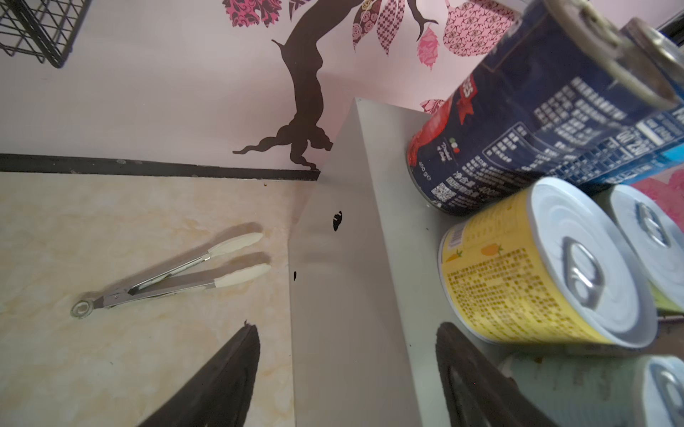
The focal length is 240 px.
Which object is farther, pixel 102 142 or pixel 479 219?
pixel 102 142

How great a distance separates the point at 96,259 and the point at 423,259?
0.479 meters

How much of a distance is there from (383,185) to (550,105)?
9.2 centimetres

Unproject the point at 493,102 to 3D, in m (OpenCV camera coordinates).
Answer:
(0.074, -0.047, 0.120)

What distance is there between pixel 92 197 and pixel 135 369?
265 millimetres

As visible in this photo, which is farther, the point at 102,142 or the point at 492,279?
the point at 102,142

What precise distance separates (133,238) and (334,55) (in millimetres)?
429

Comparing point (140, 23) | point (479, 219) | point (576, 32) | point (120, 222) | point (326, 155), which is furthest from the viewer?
point (326, 155)

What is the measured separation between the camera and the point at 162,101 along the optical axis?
0.379 m

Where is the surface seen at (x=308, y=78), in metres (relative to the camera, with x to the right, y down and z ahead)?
(-0.063, -0.198, 0.408)

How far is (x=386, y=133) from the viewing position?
189mm

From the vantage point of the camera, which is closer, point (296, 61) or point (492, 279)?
point (492, 279)

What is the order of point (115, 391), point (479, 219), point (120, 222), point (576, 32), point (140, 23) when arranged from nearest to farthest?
point (576, 32), point (479, 219), point (140, 23), point (115, 391), point (120, 222)

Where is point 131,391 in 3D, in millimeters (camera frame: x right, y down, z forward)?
(-286, 235, 318)

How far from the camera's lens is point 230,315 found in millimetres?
394

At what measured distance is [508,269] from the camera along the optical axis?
11.1cm

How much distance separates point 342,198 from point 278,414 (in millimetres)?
355

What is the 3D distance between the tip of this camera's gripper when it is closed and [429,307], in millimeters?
66

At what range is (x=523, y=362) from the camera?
0.386 feet

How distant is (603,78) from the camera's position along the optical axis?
9.0cm

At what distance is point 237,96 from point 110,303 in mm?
341

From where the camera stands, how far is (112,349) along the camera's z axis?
32.8 centimetres

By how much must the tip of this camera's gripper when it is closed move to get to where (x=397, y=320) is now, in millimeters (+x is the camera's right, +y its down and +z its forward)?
(29, 10, 37)

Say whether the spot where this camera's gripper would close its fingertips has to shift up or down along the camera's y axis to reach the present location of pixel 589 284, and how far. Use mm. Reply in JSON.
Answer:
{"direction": "up", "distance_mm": 18}

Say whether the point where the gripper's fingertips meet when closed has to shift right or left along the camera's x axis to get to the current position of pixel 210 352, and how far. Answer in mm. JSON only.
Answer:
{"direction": "left", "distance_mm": 206}

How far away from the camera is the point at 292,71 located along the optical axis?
0.389 meters

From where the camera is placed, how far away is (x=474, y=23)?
381 mm
